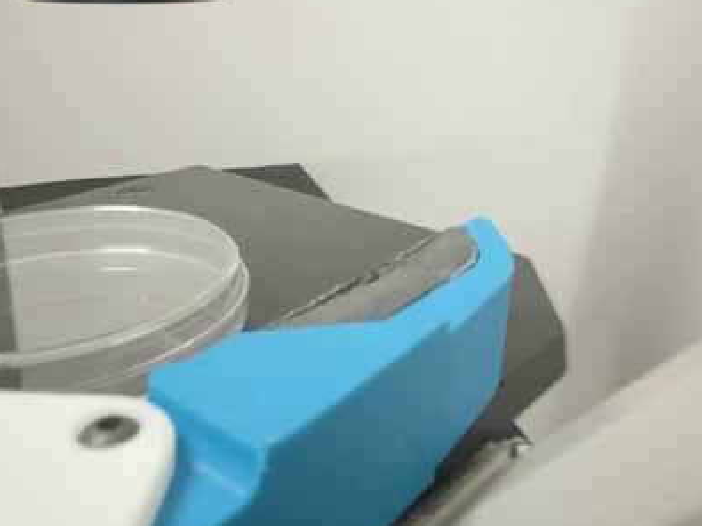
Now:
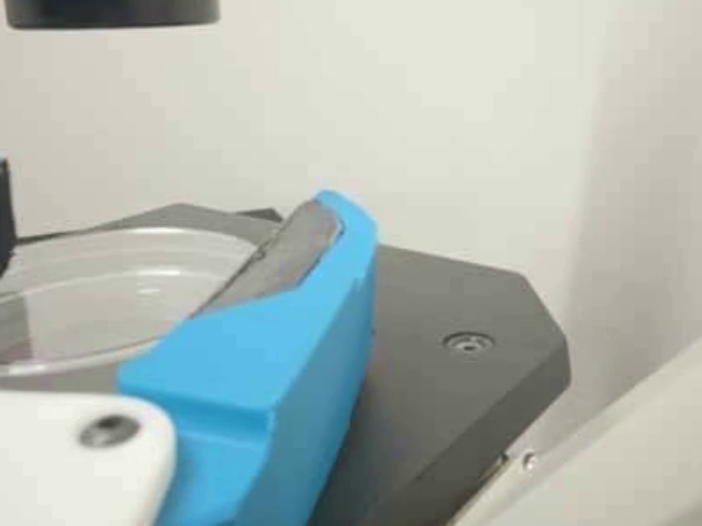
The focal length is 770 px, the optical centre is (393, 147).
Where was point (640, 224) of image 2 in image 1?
[649, 236]
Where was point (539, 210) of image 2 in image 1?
[549, 216]
